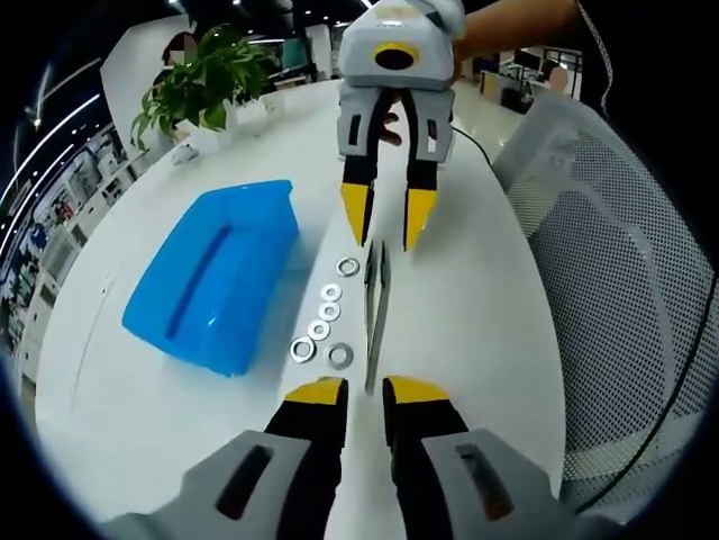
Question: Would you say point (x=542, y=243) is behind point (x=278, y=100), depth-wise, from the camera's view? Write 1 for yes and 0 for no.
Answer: 0

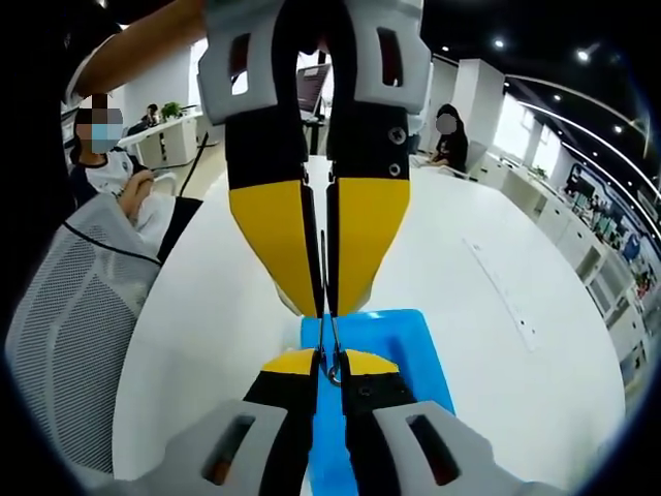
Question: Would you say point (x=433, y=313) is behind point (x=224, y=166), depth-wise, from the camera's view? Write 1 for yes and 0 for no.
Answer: 0

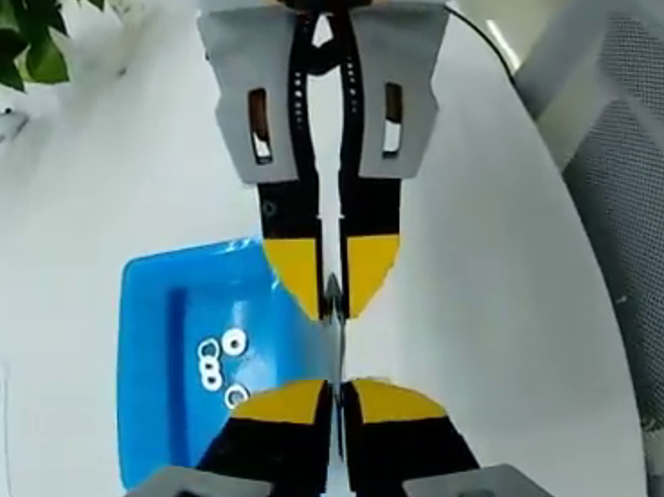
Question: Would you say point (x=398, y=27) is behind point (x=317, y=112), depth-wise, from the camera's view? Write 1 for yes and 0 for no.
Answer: 0

